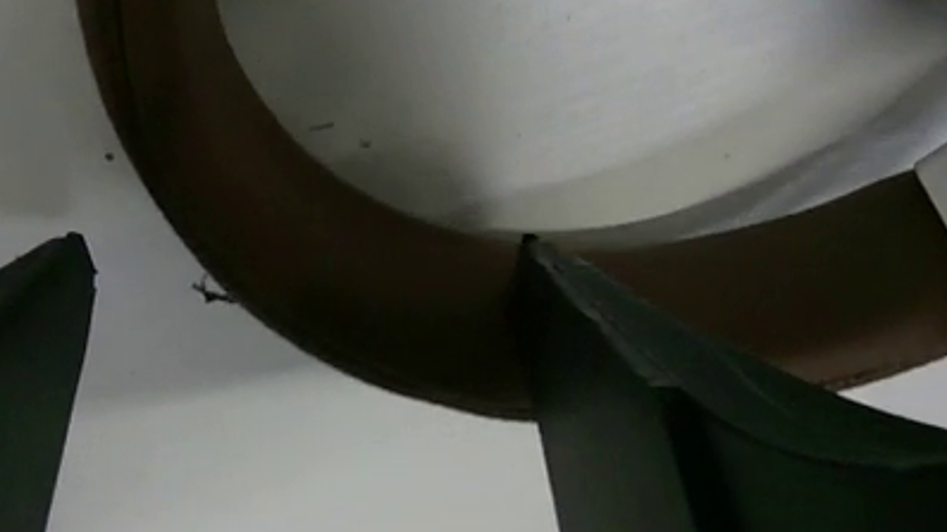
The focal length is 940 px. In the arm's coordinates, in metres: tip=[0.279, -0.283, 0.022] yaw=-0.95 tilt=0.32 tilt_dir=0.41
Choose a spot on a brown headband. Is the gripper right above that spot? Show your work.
Brown headband: pixel (850, 292)
Spot straight below the gripper: (300, 255)
Gap right in the image ≈ 0.086 m
Gap up in the image ≈ -0.004 m
Image right, in the arm's axes = (cos(yaw), sin(yaw)) = (cos(-0.95), sin(-0.95)) = (0.582, -0.813)
Image up, in the arm's axes = (-sin(yaw), cos(yaw)) = (0.813, 0.582)
Move = gap right · image right + gap up · image up = 0.086 · (0.582, -0.813) + (-0.004) · (0.813, 0.582) = (0.047, -0.072) m
Goal = tip + move = (0.279, -0.283) + (0.047, -0.072) = (0.326, -0.355) m
Distance to move = √(0.047² + (-0.072)²) = 0.086 m
Lined up (within 0.02 m)? 0.086 ≥ 0.02, so no
